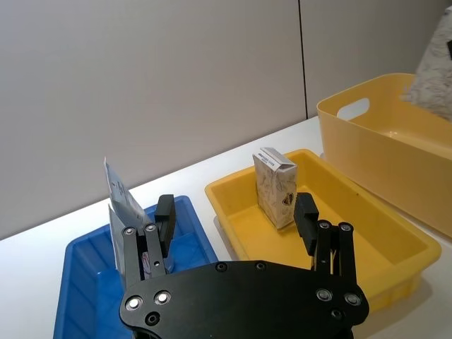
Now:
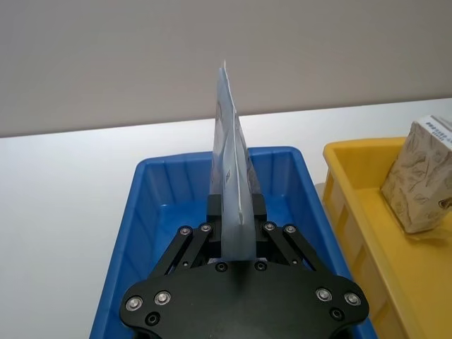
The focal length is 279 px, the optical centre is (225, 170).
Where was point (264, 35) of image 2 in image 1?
[147, 119]
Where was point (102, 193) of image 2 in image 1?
[43, 282]
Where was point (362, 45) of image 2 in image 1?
[223, 105]
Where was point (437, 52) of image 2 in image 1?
[277, 96]
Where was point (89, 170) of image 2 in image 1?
[26, 267]
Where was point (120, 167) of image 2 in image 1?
[55, 255]
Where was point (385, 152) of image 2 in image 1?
[247, 179]
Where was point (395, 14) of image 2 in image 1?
[235, 81]
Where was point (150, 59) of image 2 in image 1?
[60, 160]
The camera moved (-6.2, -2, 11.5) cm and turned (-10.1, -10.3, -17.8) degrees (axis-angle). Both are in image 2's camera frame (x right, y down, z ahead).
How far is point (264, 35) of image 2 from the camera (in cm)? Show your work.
Same point in image 1: (147, 119)
Lens distortion: small
Corrected for the turn = (147, 119) rotated by (10.1, 10.3, 17.8) degrees = (223, 54)
Parallax in x = 223 − 264 = -41 px
Pixels from centre = 223 − 225 = -2 px
Depth = (focal length × move right − pixels from centre × move ahead) ÷ parallax = (279 × (-6.2) − (-2) × 11.5) ÷ (-41) = (-1729.8 − (-23)) ÷ (-41) = -1706.8 ÷ (-41) = 41.6 cm
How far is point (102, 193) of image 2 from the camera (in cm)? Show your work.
Same point in image 1: (43, 282)
Lens distortion: small
Corrected for the turn = (43, 282) rotated by (10.1, 10.3, 17.8) degrees = (97, 176)
Parallax in y = 176 − 193 = -17 px
Pixels from centre = 176 − 170 = 6 px
Depth = (focal length × move down − pixels from centre × move ahead) ÷ parallax = (279 × (-2) − 6 × 11.5) ÷ (-17) = (-558 − 69) ÷ (-17) = -627 ÷ (-17) = 36.9 cm
